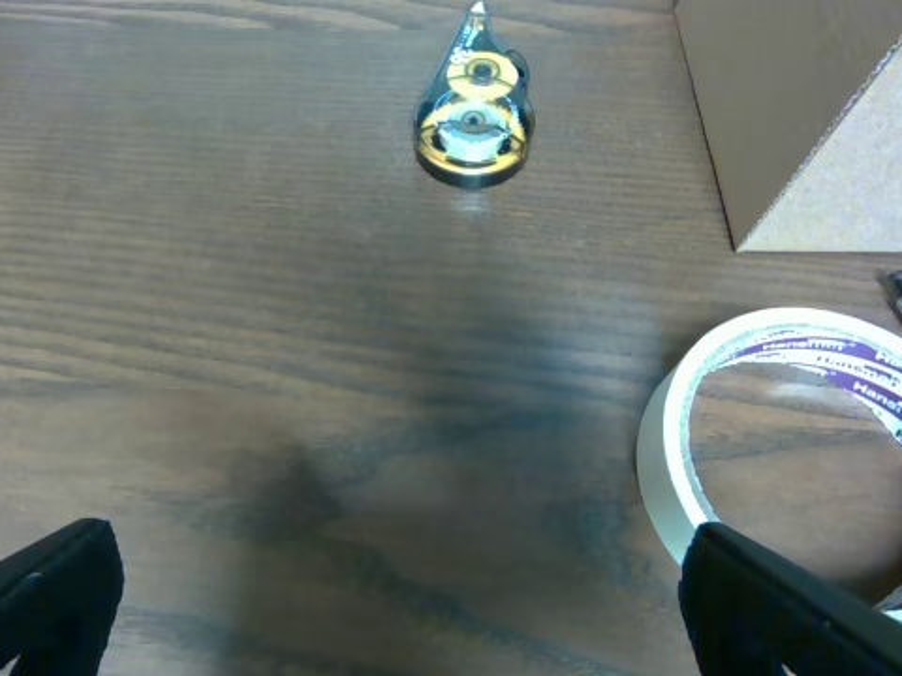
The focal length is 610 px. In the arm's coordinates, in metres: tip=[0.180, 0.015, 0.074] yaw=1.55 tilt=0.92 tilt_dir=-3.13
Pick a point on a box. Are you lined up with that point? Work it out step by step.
Box: at (844, 83)
Spot straight below the gripper: (404, 595)
Error right in the image ≈ 0.117 m
Error up in the image ≈ 0.119 m
Image right, in the arm's axes = (cos(yaw), sin(yaw)) = (cos(1.55), sin(1.55)) = (0.021, 1.000)
Image up, in the arm's axes = (-sin(yaw), cos(yaw)) = (-1.000, 0.021)
Move = error right × image right + error up × image up = 0.117 × (0.021, 1.000) + 0.119 × (-1.000, 0.021) = (-0.117, 0.119) m
Goal = tip + move = (0.180, 0.015) + (-0.117, 0.119) = (0.063, 0.134) m
Length of the move = √((-0.117)² + 0.119²) = 0.167 m
Lined up (within 0.02 m)? 0.167 ≥ 0.02, so no
